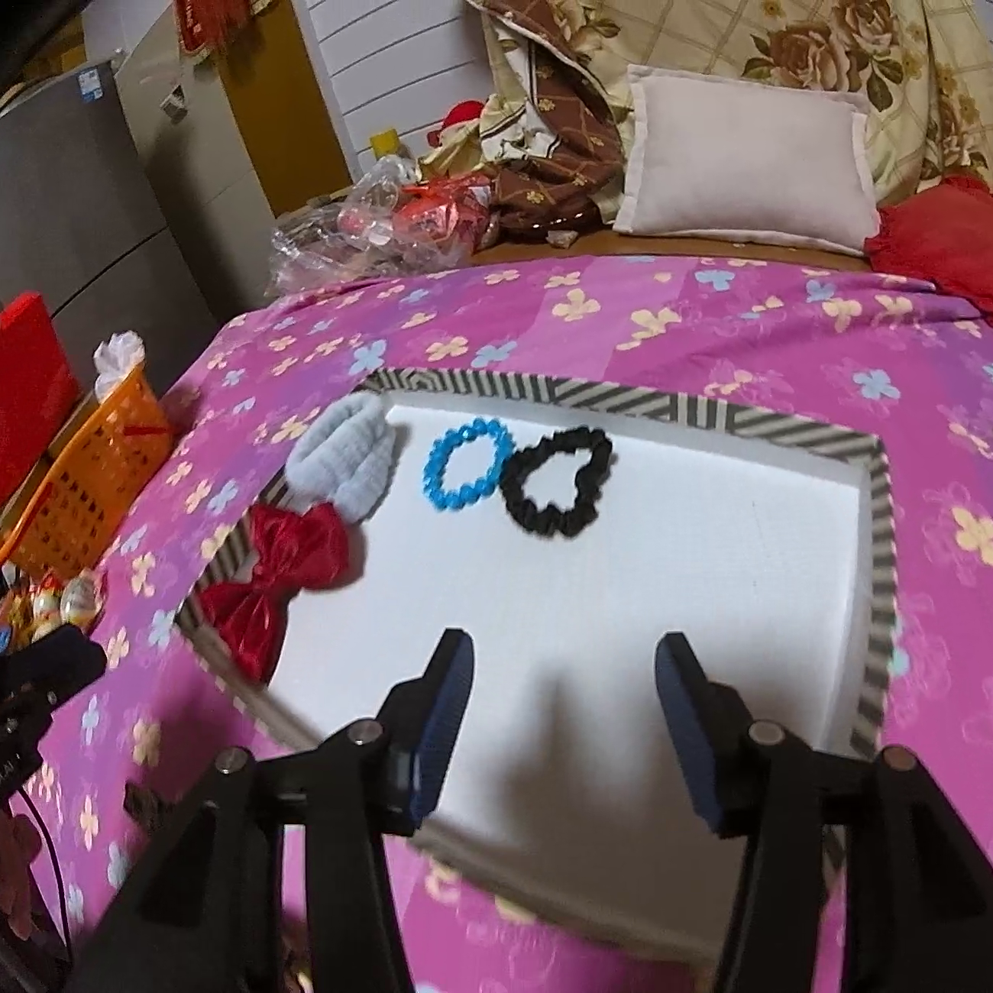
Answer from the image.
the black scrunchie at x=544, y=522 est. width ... 5.5 centimetres.
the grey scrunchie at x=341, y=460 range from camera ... 24.5 centimetres.
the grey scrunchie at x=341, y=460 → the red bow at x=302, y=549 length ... 5.5 centimetres.
